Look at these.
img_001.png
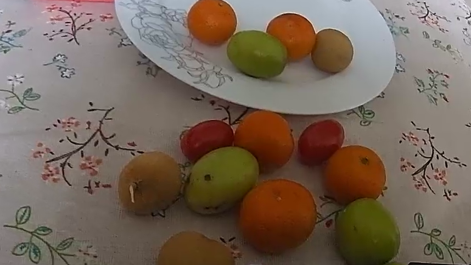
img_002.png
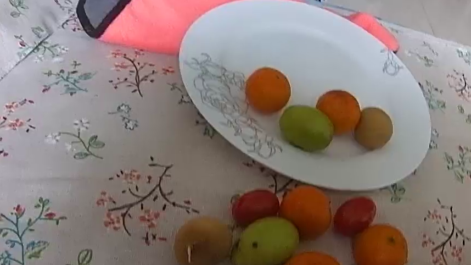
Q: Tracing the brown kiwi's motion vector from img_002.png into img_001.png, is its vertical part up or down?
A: up
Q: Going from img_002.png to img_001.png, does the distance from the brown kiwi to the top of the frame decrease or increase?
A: decrease
